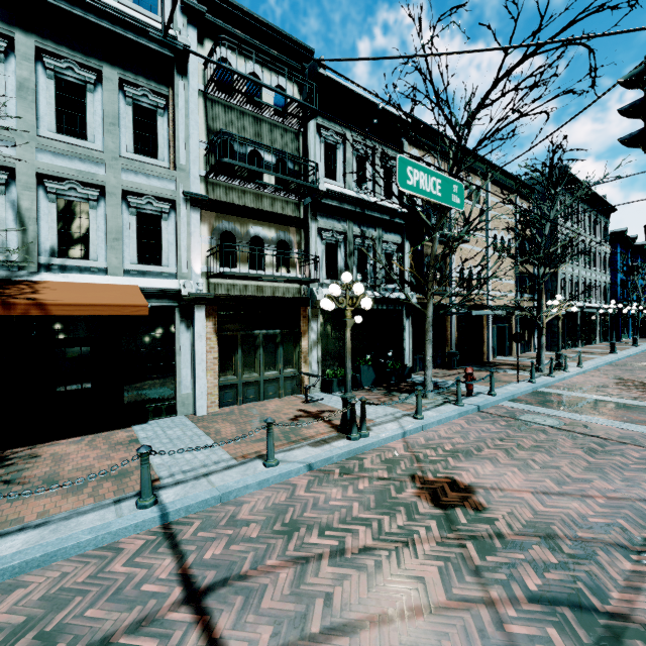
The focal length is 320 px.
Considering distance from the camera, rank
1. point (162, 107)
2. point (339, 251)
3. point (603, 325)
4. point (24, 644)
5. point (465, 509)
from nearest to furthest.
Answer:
point (24, 644)
point (465, 509)
point (162, 107)
point (339, 251)
point (603, 325)

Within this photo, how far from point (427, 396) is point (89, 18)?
43.9 ft

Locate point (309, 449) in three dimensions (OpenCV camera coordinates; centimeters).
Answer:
(-27, 255, 650)

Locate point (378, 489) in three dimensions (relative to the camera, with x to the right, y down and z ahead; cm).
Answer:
(89, 269, 524)

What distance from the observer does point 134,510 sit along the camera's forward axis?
4488 mm

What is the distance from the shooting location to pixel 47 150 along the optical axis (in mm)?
7312

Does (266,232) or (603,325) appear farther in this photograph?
(603,325)

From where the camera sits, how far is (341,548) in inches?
153

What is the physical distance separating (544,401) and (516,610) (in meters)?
9.22

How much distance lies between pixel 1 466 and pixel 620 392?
17657mm

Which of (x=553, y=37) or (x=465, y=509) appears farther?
(x=553, y=37)

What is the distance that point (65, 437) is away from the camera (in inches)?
293

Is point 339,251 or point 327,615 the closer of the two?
point 327,615

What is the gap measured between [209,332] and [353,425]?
4.99 metres

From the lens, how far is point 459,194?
5.40 metres

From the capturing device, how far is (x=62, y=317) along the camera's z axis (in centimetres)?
861

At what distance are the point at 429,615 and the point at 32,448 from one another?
807 centimetres

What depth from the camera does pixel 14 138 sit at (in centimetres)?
696

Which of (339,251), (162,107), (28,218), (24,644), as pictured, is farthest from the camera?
(339,251)

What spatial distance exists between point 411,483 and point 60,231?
9268 mm

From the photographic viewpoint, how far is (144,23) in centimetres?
824

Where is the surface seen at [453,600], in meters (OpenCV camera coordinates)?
(1.28, 2.71, 3.16)

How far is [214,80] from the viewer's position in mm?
9109
